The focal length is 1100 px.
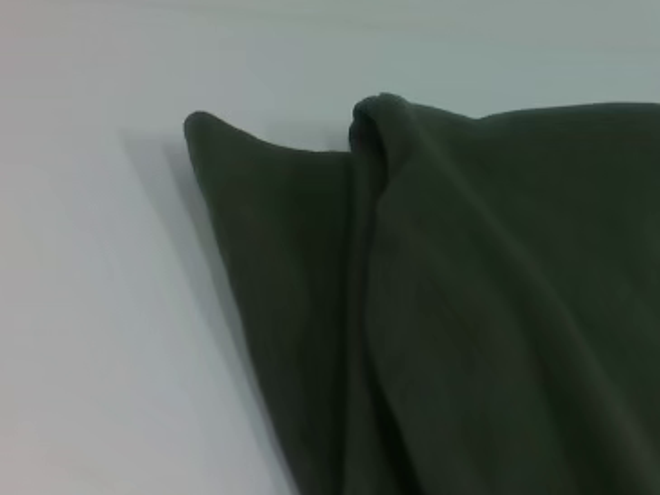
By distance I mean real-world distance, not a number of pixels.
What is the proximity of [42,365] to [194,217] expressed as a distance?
2.63 inches

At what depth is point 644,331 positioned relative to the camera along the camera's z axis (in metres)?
0.271

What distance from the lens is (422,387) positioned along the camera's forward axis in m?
0.239

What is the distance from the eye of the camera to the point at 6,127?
30.7 centimetres

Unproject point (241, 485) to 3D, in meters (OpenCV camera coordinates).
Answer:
(-0.019, 0.051, 0.240)

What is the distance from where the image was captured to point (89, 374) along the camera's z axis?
0.251m

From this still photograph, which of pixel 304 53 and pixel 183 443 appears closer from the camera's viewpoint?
pixel 183 443

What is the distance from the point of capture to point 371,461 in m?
0.232

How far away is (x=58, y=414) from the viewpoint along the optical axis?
24.1 cm

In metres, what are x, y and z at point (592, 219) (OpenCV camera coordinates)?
(0.071, -0.008, 0.295)

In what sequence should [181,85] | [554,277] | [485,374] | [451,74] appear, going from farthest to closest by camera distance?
[451,74]
[181,85]
[554,277]
[485,374]

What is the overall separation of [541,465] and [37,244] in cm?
13.4

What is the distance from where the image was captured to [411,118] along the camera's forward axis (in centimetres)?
30.3

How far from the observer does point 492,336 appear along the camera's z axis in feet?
0.809

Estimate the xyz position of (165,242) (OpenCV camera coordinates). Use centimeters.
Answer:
(-4.2, -0.1, 29.0)

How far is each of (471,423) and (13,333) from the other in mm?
104

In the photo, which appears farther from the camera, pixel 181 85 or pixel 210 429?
pixel 181 85

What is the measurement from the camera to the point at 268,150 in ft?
1.014

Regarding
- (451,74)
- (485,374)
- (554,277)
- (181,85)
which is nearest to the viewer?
(485,374)

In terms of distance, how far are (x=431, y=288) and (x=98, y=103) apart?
124mm

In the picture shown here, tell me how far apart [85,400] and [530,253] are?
0.374 feet

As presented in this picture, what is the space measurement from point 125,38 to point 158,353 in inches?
5.25

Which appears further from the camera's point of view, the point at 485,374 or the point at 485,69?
the point at 485,69
